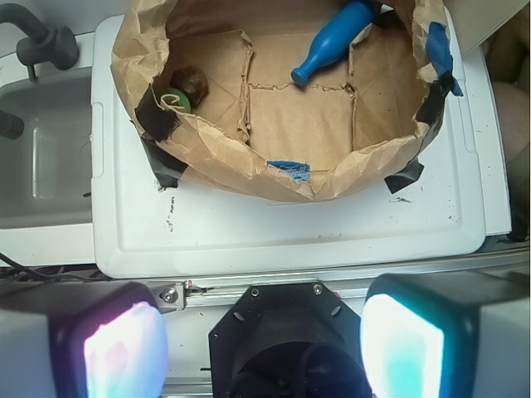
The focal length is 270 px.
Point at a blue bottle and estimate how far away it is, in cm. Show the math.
Position in the image: (330, 43)
Opposite edges: (321, 30), (344, 53)
Apparent size = sqrt((344 - 321)^2 + (53 - 30)^2) = 33 px
True size ≈ 3.3 cm
Depth = focal length * true size / apparent size = 270 * 3.3 / 33 = 27.0 cm
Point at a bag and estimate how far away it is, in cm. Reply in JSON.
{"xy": [358, 126], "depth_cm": 26.8}
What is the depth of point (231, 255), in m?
0.268
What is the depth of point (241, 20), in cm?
28.2
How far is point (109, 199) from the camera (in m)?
0.275
